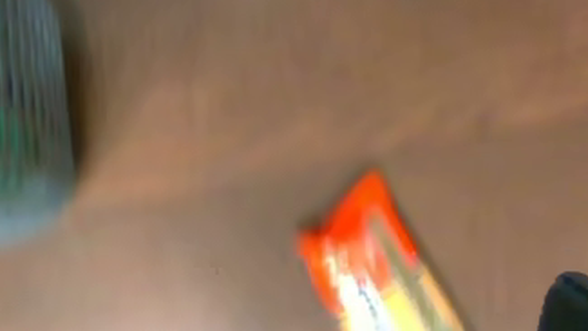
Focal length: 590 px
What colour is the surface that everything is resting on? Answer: The surface is brown.
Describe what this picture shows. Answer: A blurry view of a brown surface with a shiny red-orange and yellow packet near the bottom, part of a greyish-green object at the left edge, and something dark at the lower right edge.
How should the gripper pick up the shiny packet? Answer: Grip it gently so that the wrapper isn't torn or its contents crushed.
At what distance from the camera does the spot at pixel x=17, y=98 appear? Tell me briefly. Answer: 0.359 m or so.
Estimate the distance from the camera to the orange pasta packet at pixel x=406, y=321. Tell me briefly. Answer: It's about 0.481 m away.
